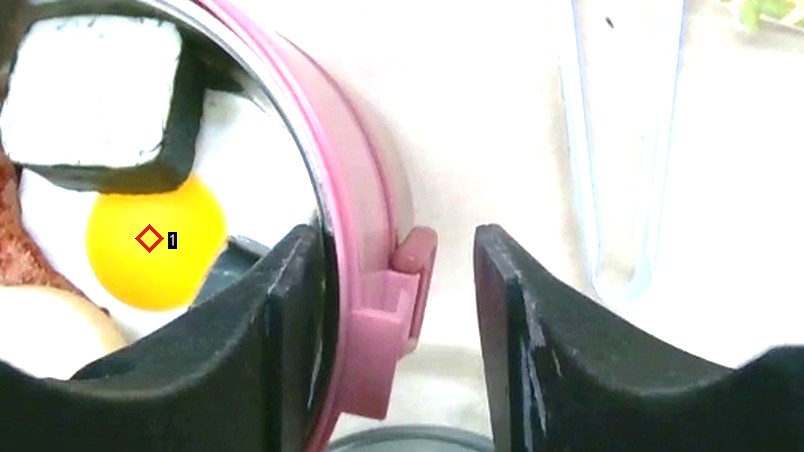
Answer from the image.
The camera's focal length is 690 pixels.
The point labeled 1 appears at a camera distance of 0.181 metres.
